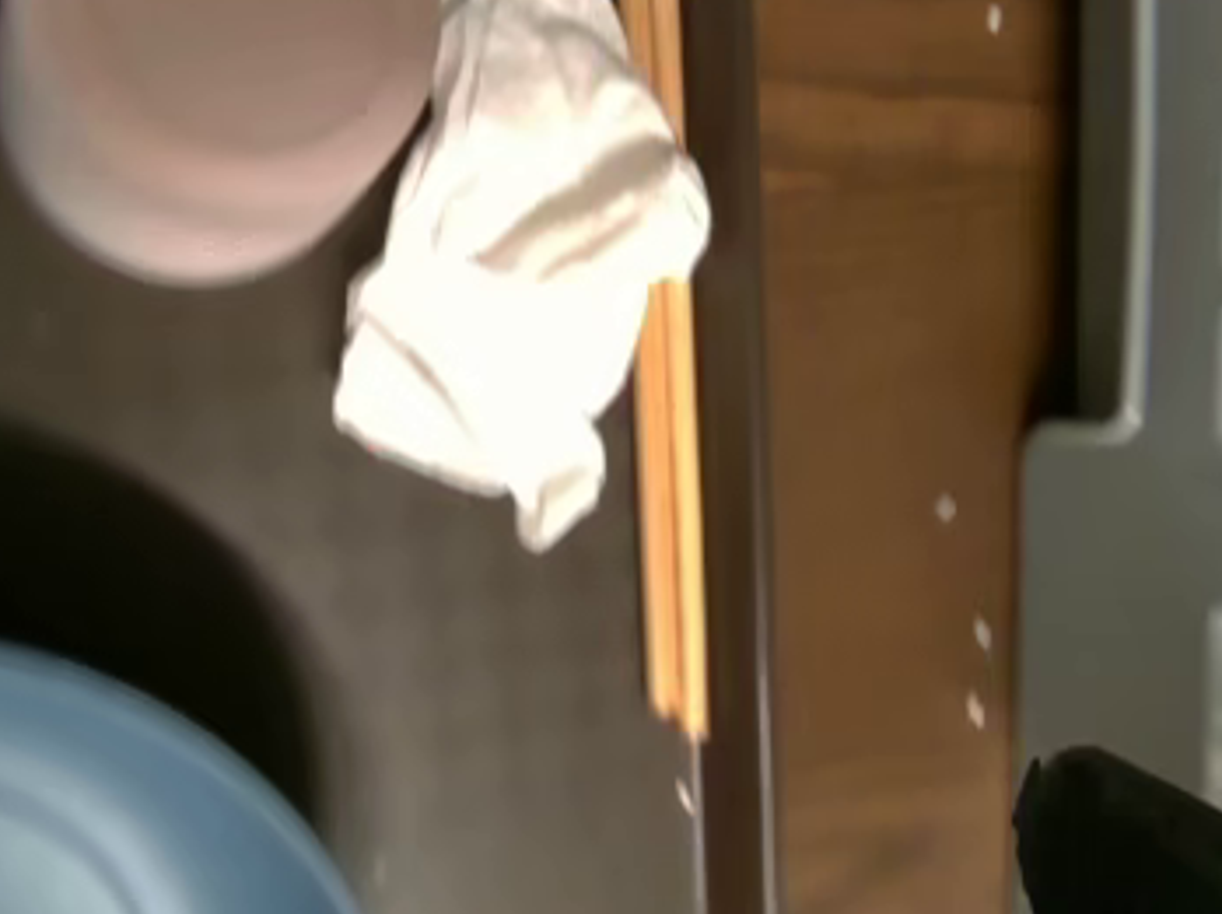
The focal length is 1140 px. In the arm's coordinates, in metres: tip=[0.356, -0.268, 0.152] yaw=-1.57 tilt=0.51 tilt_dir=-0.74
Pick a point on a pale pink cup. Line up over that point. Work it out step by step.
Pale pink cup: at (218, 12)
Where the gripper would land: (224, 507)
Offset right in the picture ≈ -0.012 m
Offset up in the picture ≈ 0.081 m
Picture right, in the arm's axes = (cos(yaw), sin(yaw)) = (cos(-1.57), sin(-1.57)) = (0.001, -1.000)
Picture up, in the arm's axes = (-sin(yaw), cos(yaw)) = (1.000, 0.001)
Move = offset right * picture right + offset up * picture up = -0.012 * (0.001, -1.000) + 0.081 * (1.000, 0.001) = (0.081, 0.012) m
Target = tip + move = (0.356, -0.268) + (0.081, 0.012) = (0.437, -0.256) m
Length of the move = sqrt(0.081^2 + 0.012^2) = 0.082 m
Lined up to begin with (within 0.02 m)? 0.082 >= 0.02, so no
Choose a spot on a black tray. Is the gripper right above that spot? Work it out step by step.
Black tray: at (103, 499)
Where the gripper would land: (224, 507)
Offset right in the picture ≈ -0.025 m
Offset up in the picture ≈ 0.003 m
Picture right, in the arm's axes = (cos(yaw), sin(yaw)) = (cos(-1.57), sin(-1.57)) = (0.001, -1.000)
Picture up, in the arm's axes = (-sin(yaw), cos(yaw)) = (1.000, 0.001)
Move = offset right * picture right + offset up * picture up = -0.025 * (0.001, -1.000) + 0.003 * (1.000, 0.001) = (0.003, 0.025) m
Target = tip + move = (0.356, -0.268) + (0.003, 0.025) = (0.359, -0.243) m
Length of the move = sqrt(0.003^2 + 0.025^2) = 0.025 m
Lined up (within 0.02 m)? 0.025 >= 0.02, so no
